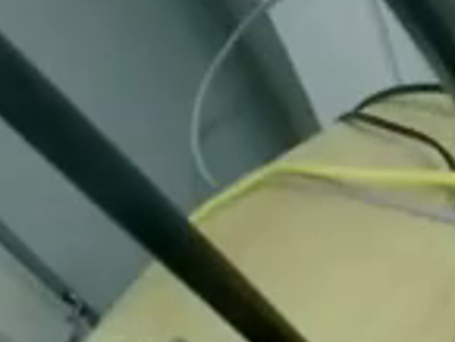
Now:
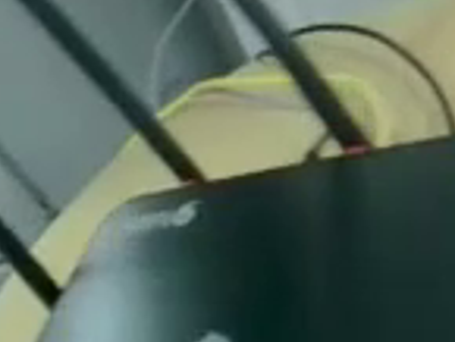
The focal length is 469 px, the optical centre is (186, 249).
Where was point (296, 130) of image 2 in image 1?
[433, 256]
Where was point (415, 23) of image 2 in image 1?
out of view
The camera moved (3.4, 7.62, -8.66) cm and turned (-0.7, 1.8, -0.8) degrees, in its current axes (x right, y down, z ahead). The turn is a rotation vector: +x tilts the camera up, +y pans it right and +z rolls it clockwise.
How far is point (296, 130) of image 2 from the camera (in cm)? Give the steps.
Same point in image 1: (433, 256)
Lens distortion: too large to triangulate
Depth by eye ~ 28.3 cm
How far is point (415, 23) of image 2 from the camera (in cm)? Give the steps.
Same point in image 1: out of view, so can't triangulate
Depth by eye ~ 31.0 cm
